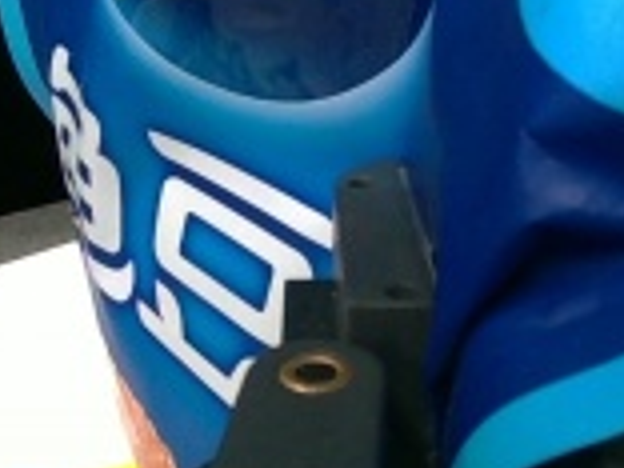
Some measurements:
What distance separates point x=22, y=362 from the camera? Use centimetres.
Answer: The camera is 35.5 centimetres from point x=22, y=362.
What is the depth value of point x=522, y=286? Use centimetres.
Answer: Roughly 7.1 centimetres from the viewpoint.
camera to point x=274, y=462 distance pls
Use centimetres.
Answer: About 6.3 centimetres.
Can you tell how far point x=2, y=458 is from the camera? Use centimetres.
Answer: 35.2 centimetres, roughly.
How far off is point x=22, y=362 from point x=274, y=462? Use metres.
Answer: Close to 0.315 metres.
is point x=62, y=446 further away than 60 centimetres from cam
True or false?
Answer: false
